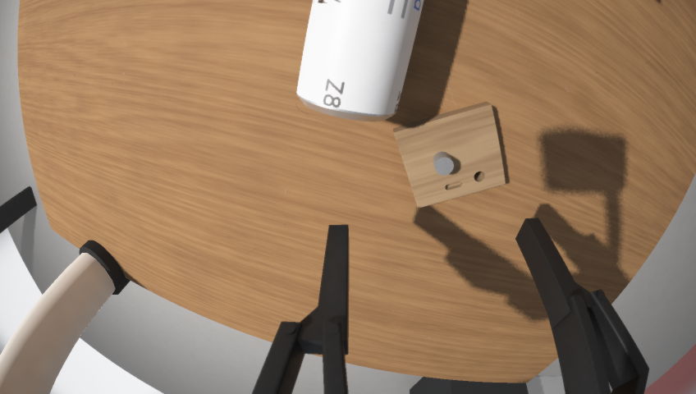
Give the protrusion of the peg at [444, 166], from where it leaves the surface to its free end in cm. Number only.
1
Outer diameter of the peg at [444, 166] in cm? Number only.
1
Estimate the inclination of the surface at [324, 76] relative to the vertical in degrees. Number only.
70
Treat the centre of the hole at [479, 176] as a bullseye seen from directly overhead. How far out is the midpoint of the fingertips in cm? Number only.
3
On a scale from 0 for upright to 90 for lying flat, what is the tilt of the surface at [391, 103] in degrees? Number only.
31
